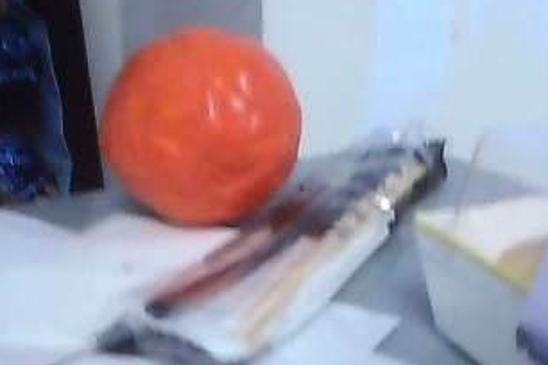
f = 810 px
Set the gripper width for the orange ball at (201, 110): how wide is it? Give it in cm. 7.2 cm
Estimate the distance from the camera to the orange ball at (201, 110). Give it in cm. 28.5 cm
